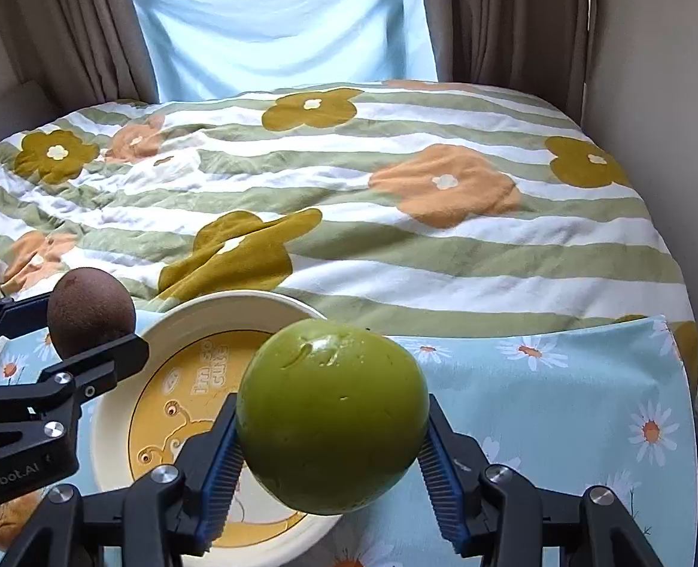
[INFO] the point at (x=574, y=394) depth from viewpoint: 22.4cm
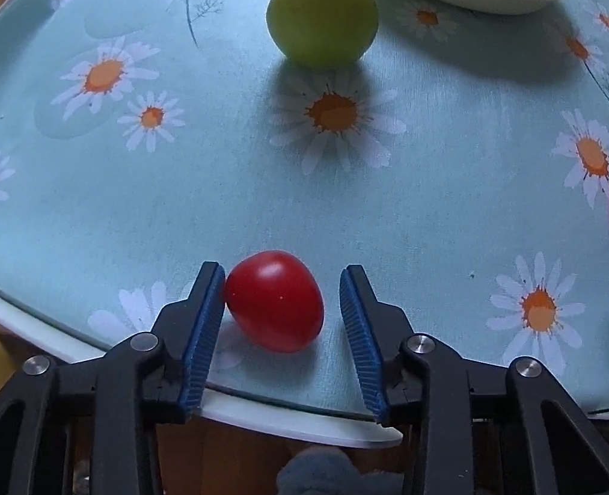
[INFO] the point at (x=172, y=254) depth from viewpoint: 14.1cm
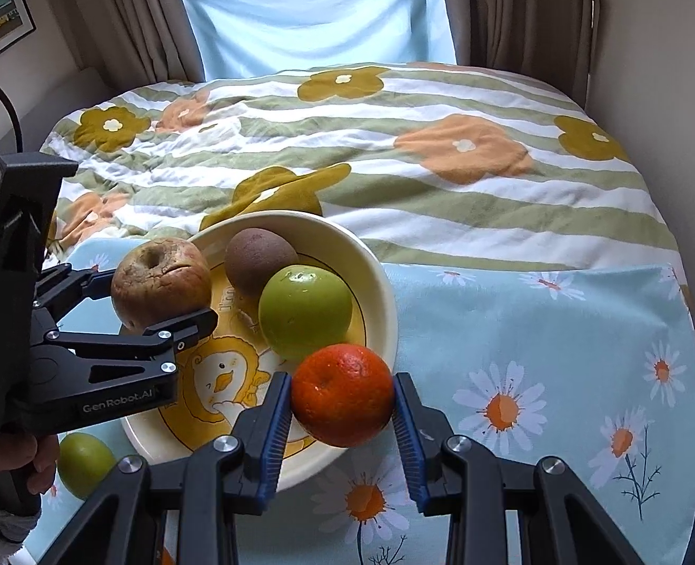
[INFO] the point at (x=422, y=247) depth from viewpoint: 48.0cm
